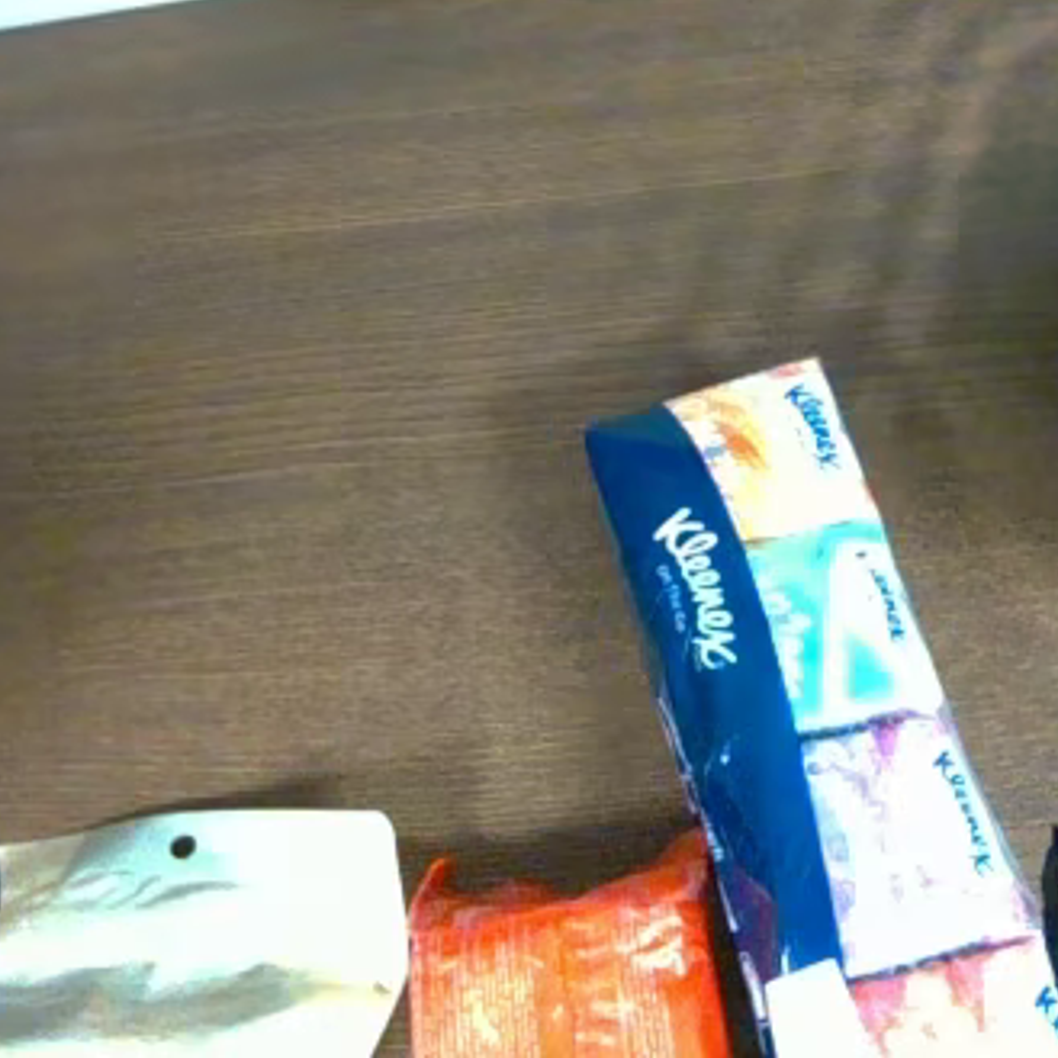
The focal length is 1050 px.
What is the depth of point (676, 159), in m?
0.412
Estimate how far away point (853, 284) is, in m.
0.378
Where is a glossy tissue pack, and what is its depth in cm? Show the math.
Position in the image: (873, 885)
Edge pixels: (689, 789), (945, 703)
Size in pixels = sqrt((945 - 689)^2 + (789 - 703)^2) = 270 px
Real size: about 6.8 cm
Distance = focal length * real size / size in pixels = 1050 * 6.8 / 270 = 26.4 cm
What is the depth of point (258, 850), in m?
0.311
